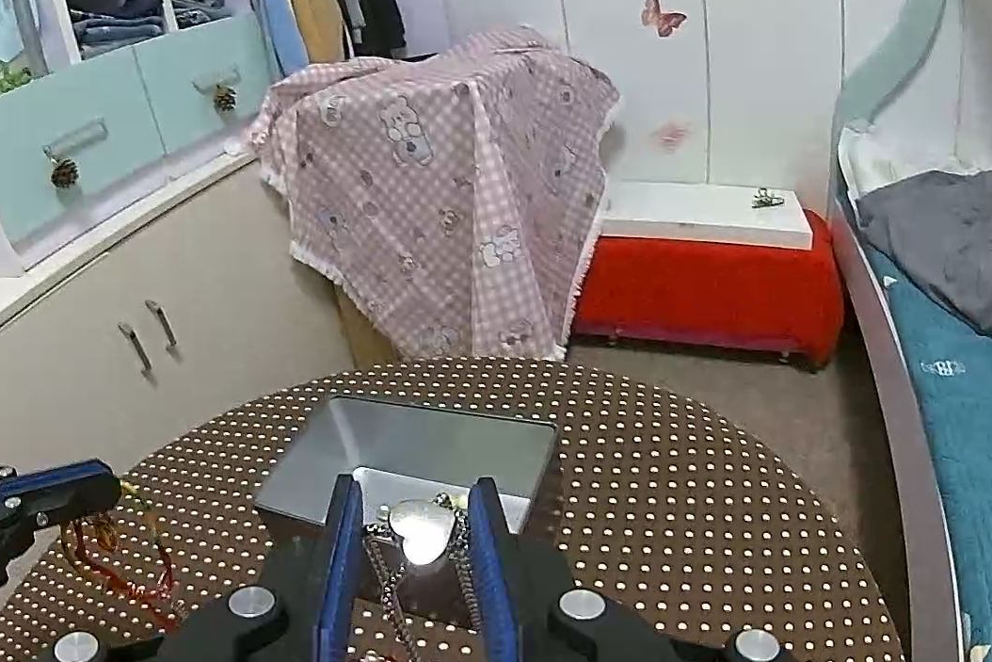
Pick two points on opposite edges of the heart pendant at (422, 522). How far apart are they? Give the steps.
True span ≈ 1.4 cm
Edge pixels: (412, 500), (439, 556)
Apparent span = √((439 - 412)² + (556 - 500)²) = 62 px
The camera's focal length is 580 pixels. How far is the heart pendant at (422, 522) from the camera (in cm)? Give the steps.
Distance from the camera = focal length · true span / apparent span = 580 · 1.4 / 62 = 13.1 cm
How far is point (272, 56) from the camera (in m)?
1.20
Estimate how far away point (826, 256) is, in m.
1.13
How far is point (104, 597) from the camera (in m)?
0.33
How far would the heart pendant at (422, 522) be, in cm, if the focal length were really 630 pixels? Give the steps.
Distance from the camera = focal length · true span / apparent span = 630 · 1.4 / 62 = 14.2 cm
